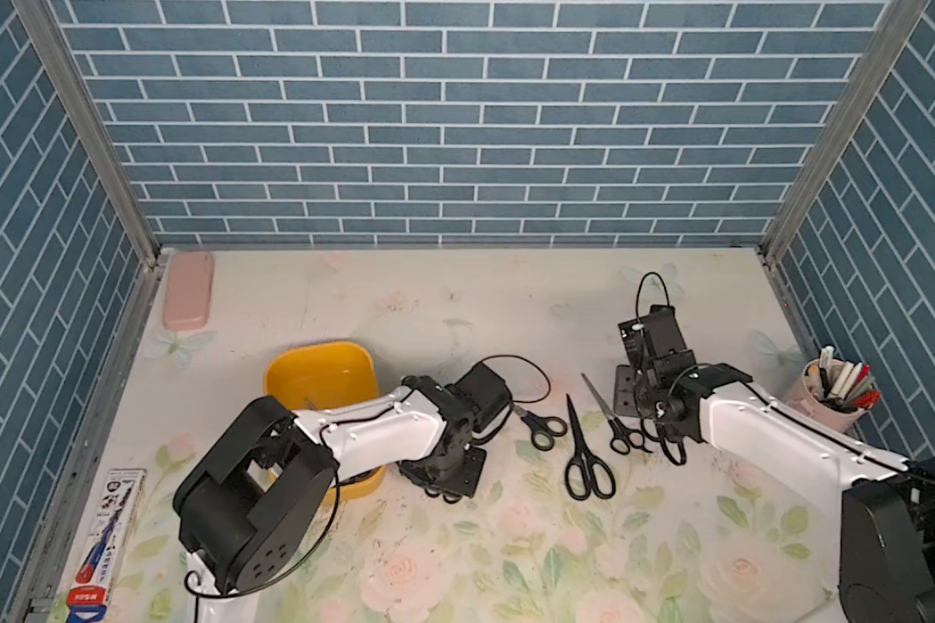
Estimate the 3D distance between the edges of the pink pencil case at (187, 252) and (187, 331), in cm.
16.9
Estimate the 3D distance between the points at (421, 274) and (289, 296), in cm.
24.2
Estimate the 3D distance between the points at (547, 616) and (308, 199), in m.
0.783
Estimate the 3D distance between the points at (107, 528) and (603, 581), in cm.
66.1
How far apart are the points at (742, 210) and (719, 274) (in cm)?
12.4
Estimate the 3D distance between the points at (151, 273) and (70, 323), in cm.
25.0
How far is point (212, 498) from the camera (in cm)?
52.0
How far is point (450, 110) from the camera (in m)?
1.039
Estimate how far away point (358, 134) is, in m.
1.080
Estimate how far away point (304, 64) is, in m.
0.984
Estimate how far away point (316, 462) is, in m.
0.504
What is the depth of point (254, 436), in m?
0.525
